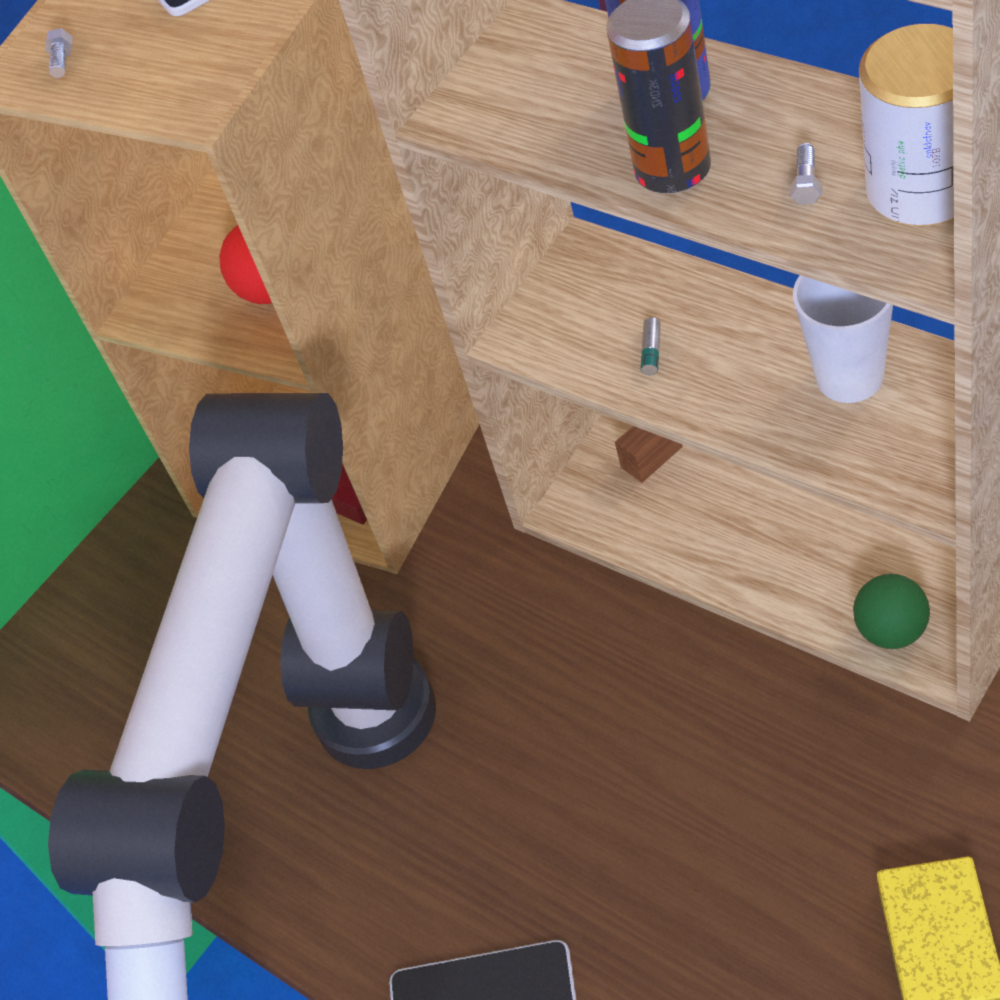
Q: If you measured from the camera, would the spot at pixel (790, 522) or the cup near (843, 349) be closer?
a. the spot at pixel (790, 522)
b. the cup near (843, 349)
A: b.
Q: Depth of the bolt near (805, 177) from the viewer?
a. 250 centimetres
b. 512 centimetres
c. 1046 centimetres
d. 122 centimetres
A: d.
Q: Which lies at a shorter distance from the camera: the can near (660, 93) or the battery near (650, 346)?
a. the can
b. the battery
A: a.
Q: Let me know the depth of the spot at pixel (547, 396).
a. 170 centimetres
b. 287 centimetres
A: a.
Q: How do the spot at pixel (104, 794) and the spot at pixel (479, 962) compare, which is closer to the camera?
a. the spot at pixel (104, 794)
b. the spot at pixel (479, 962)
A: a.
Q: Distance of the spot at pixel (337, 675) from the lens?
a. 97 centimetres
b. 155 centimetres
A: b.
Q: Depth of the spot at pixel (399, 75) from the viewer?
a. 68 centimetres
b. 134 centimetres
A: b.
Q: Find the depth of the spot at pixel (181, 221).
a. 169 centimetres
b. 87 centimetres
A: a.
